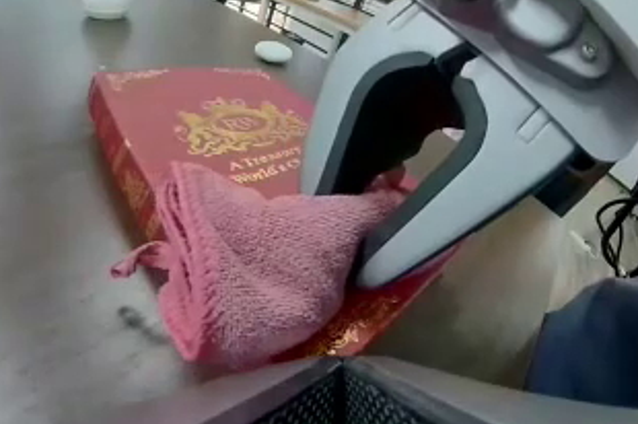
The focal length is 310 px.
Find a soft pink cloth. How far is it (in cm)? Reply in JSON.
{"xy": [258, 268], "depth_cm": 9.0}
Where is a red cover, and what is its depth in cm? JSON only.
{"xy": [231, 122], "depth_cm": 21.7}
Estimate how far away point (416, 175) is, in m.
0.372
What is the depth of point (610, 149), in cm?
8.0
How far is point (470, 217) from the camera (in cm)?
10.2
